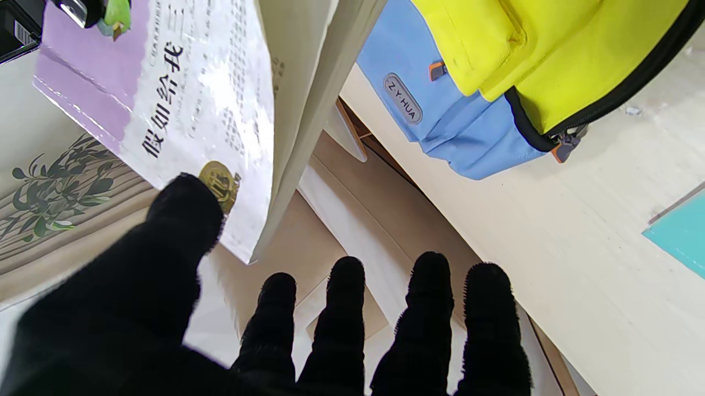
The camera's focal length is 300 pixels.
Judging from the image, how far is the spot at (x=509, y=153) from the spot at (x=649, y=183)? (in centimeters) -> ~9.3 cm
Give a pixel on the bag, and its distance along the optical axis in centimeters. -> (x=556, y=60), 19.4 cm
